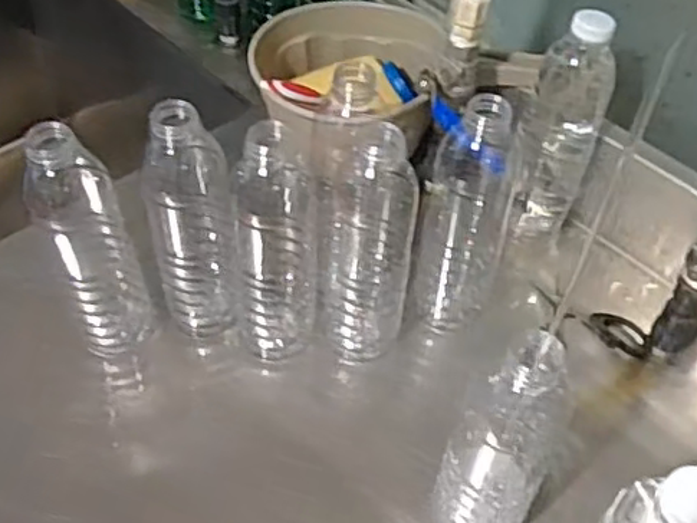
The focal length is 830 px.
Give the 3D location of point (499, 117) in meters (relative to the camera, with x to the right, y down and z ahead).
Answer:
(0.101, -0.097, 0.552)

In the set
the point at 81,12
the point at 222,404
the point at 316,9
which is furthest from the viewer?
the point at 81,12

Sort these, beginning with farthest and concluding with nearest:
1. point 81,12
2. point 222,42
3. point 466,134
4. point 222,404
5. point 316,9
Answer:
point 81,12 > point 222,42 > point 316,9 > point 222,404 > point 466,134

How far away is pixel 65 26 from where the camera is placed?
125.8cm

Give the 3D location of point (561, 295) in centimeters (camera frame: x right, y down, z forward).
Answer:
(18.7, 3.0, 72.5)

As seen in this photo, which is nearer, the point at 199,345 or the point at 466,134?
the point at 466,134

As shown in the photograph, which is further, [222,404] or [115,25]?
[115,25]

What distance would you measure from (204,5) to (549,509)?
66.6 centimetres

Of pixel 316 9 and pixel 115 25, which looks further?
pixel 115 25

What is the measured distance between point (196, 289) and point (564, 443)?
30.4 cm

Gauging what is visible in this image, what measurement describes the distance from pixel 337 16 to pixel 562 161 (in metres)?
0.27

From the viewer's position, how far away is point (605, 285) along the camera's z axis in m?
0.72

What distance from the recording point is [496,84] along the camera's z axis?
28.83 inches

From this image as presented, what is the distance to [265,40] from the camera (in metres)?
0.77

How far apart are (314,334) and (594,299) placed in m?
0.24

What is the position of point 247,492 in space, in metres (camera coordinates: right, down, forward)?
(-0.076, 0.174, 0.623)

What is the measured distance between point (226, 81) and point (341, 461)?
46.5cm

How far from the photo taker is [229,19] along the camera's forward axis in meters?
0.91

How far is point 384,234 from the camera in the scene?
0.61 m

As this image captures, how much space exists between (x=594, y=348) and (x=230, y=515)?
1.032 feet

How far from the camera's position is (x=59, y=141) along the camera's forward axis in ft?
1.71

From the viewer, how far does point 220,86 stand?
3.057 feet

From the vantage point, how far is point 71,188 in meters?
0.55
